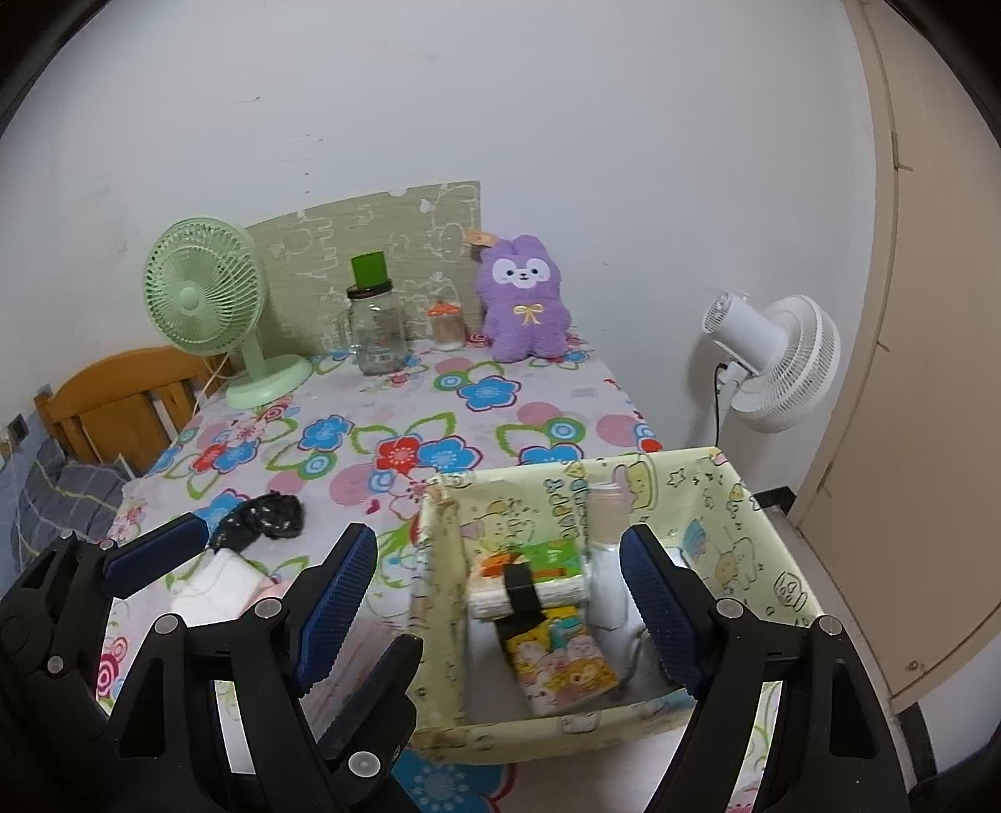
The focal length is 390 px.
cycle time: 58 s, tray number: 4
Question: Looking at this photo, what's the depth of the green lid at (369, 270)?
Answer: Approximately 501 millimetres.

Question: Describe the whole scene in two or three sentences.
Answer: A table with a bright floral cover stands against a pale wall, holding a fan, a glass mug-style jar, a smaller jar and a plush toy. Nearer the camera, an open fabric-lined bin with cartoon prints contains colourful packets and a pale bottle. Black gripper fingers with blue pads reach in from the bottom, and another fan is mounted on the wall to the right.

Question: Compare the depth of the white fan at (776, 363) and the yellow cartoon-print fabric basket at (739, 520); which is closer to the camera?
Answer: Looks like the yellow cartoon-print fabric basket.

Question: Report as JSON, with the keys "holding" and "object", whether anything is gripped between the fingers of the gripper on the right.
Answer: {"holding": false, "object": null}

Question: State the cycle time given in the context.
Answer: 58 s

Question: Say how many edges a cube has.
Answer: 12 edges

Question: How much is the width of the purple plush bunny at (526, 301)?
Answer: 128 millimetres wide.

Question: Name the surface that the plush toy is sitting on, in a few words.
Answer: A table with a floral cover

